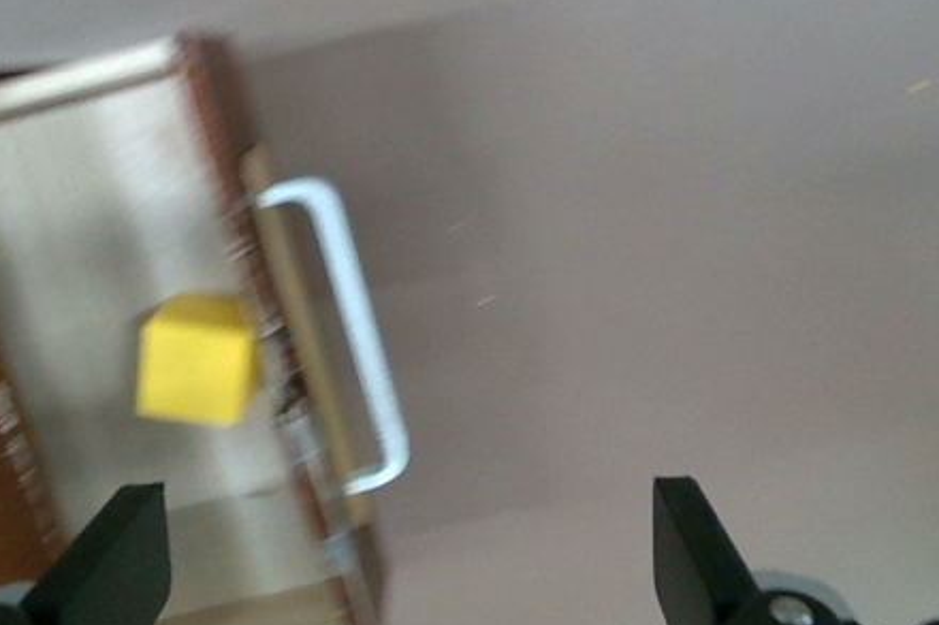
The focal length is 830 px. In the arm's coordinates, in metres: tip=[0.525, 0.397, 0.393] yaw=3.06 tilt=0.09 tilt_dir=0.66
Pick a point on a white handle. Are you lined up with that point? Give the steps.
White handle: at (312, 193)
Going straight down, the gripper lands at: (482, 181)
Gap right in the image: about -0.082 m
Gap up in the image: about 0.016 m
Image right, in the arm's axes = (cos(yaw), sin(yaw)) = (cos(3.06), sin(3.06)) = (-0.997, 0.082)
Image up, in the arm's axes = (-sin(yaw), cos(yaw)) = (-0.082, -0.997)
Move = gap right * image right + gap up * image up = -0.082 * (-0.997, 0.082) + 0.016 * (-0.082, -0.997) = (0.080, -0.023) m
New position = tip + move = (0.525, 0.397) + (0.080, -0.023) = (0.605, 0.374) m
Distance to move = sqrt(0.080^2 + (-0.023)^2) = 0.083 m
Lined up (within 0.02 m)? 0.083 >= 0.02, so no
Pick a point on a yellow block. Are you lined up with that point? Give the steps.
Yellow block: at (197, 346)
Going straight down, the gripper lands at: (482, 181)
Gap right in the image: about -0.135 m
Gap up in the image: about -0.055 m
Image right, in the arm's axes = (cos(yaw), sin(yaw)) = (cos(3.06), sin(3.06)) = (-0.997, 0.082)
Image up, in the arm's axes = (-sin(yaw), cos(yaw)) = (-0.082, -0.997)
Move = gap right * image right + gap up * image up = -0.135 * (-0.997, 0.082) + (-0.055) * (-0.082, -0.997) = (0.139, 0.044) m
New position = tip + move = (0.525, 0.397) + (0.139, 0.044) = (0.664, 0.441) m
Distance to move = sqrt(0.139^2 + 0.044^2) = 0.146 m
Lined up (within 0.02 m)? 0.146 >= 0.02, so no
